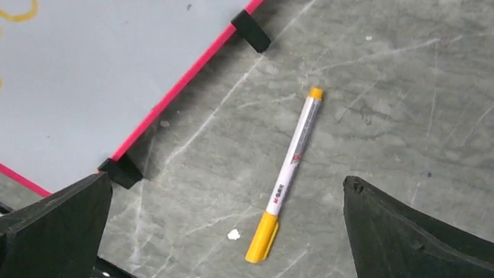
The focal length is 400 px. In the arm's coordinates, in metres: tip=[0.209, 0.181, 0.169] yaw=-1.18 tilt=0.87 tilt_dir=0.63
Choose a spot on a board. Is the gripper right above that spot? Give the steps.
Board: pixel (36, 26)
Going straight down, the gripper lands at: (288, 152)
Gap right in the image ~ -0.156 m
Gap up in the image ~ 0.087 m
Image right, in the arm's axes = (cos(yaw), sin(yaw)) = (cos(-1.18), sin(-1.18)) = (0.381, -0.925)
Image up, in the arm's axes = (-sin(yaw), cos(yaw)) = (0.925, 0.381)
Move = gap right * image right + gap up * image up = -0.156 * (0.381, -0.925) + 0.087 * (0.925, 0.381) = (0.021, 0.177) m
Goal = tip + move = (0.209, 0.181) + (0.021, 0.177) = (0.230, 0.358) m
Length of the move = sqrt(0.021**2 + 0.177**2) = 0.178 m
Lined up (within 0.02 m)? 0.178 >= 0.02, so no
